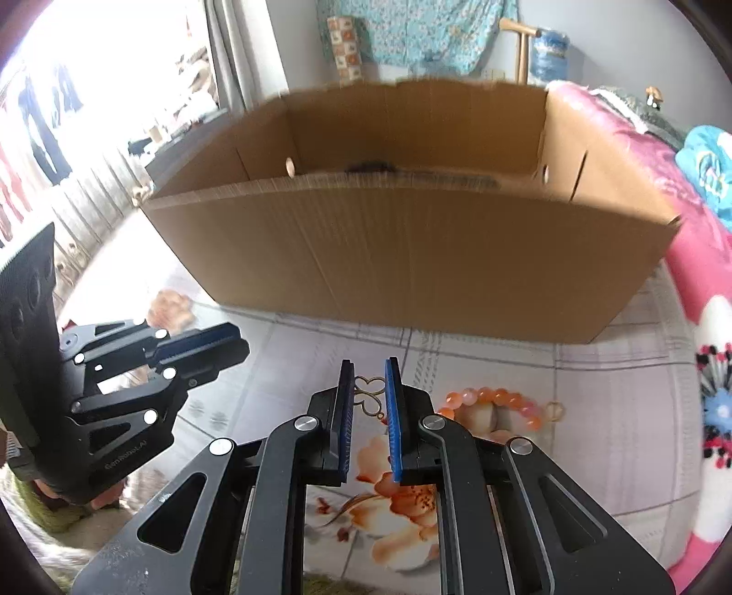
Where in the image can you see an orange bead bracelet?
[490, 397]

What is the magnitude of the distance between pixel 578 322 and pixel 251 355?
220 mm

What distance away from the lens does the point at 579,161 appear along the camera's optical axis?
139mm

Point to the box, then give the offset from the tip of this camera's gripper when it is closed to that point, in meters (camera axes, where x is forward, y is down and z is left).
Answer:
(412, 256), offset (-0.010, -0.056, -0.015)

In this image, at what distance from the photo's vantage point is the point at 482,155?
0.848ft

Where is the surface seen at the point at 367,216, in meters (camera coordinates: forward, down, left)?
(0.104, -0.032, 0.003)

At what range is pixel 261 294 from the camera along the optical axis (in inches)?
7.29

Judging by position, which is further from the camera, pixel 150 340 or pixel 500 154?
pixel 500 154

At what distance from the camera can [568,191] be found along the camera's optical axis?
0.164 meters

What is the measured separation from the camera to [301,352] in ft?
0.620

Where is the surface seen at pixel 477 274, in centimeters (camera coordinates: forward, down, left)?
(12.0, -1.2, -4.6)

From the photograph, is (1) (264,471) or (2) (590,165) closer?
(1) (264,471)

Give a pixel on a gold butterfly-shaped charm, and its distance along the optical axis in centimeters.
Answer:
[368, 396], 16.6 centimeters

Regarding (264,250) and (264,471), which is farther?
(264,250)

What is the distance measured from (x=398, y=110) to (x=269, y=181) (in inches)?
6.39

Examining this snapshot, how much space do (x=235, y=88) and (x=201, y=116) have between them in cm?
33.5

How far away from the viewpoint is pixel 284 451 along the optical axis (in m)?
0.064

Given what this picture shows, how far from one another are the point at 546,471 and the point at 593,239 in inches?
3.36

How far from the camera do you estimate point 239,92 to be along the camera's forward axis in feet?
4.167

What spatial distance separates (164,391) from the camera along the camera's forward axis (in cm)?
10.5
